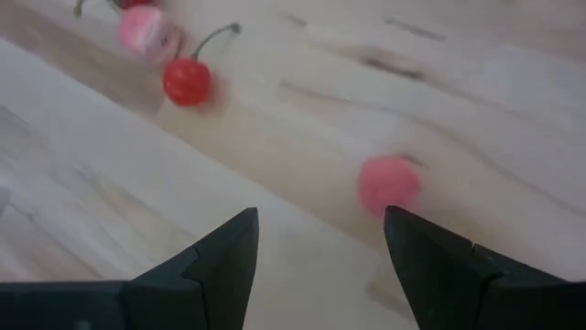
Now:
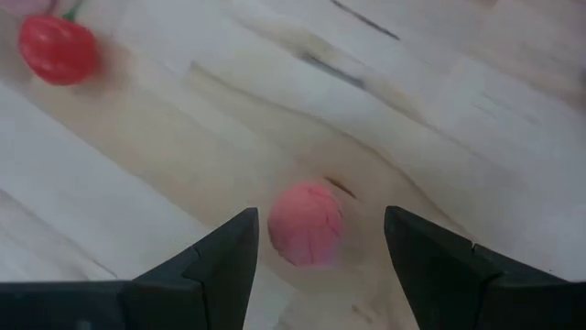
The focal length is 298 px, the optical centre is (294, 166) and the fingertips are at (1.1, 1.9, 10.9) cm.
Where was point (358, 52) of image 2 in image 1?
[410, 53]
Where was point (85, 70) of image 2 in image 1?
[201, 95]
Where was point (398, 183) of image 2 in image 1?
[458, 149]
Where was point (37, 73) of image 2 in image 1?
[172, 100]
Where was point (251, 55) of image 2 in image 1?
[326, 68]
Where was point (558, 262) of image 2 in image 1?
out of view
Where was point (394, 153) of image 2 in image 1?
[450, 126]
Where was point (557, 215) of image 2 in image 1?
out of view
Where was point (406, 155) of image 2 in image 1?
[462, 126]
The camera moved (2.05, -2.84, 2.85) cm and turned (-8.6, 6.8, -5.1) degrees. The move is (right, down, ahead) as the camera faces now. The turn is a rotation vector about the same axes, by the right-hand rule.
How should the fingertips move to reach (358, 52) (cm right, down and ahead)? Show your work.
Match in image 1: (410, 53)
Lens distortion: small
Without the rotation = (410, 53) rotated by (8.6, -6.8, 5.1) degrees = (389, 14)
Disparity in y = 14 - 52 = -38 px
Pixels from centre = 14 - 166 = -152 px
Depth = (focal length * move down - pixels from centre * move ahead) / disparity = (298 * (-2.84) - (-152) * 2.85) / (-38) = (-846.32 - (-433.2)) / (-38) = -413.12 / (-38) = 10.9 cm
Right of the camera = (x - centre x) * depth / focal length = (358 - 294) * 10.9 / 298 = 2.3 cm
Down from the camera = (y - centre y) * depth / focal length = (52 - 166) * 10.9 / 298 = -4.2 cm
From the fingertips = (right, down, depth) - fingertips = (2.3, -4.2, 10.9) - (1.1, 1.9, 10.9) = (1.2, -6.1, 0.0) cm
Between the fingers? no
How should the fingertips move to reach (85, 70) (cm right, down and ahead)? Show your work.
Match in image 1: (201, 95)
Lens distortion: small
Without the rotation = (201, 95) rotated by (8.6, -6.8, 5.1) degrees = (164, 30)
Disparity in x = 164 - 85 = 79 px
Pixels from centre = 164 - 294 = -130 px
Depth = (focal length * move right - pixels from centre * move ahead) / disparity = (298 * 2.05 - (-130) * 2.85) / 79 = (610.9 - (-370.5)) / 79 = 981.4 / 79 = 12.4 cm
Right of the camera = (x - centre x) * depth / focal length = (85 - 294) * 12.4 / 298 = -8.7 cm
Down from the camera = (y - centre y) * depth / focal length = (70 - 166) * 12.4 / 298 = -4.0 cm
From the fingertips = (right, down, depth) - fingertips = (-8.7, -4.0, 12.4) - (1.1, 1.9, 10.9) = (-9.8, -5.9, 1.5) cm
Between the fingers? no
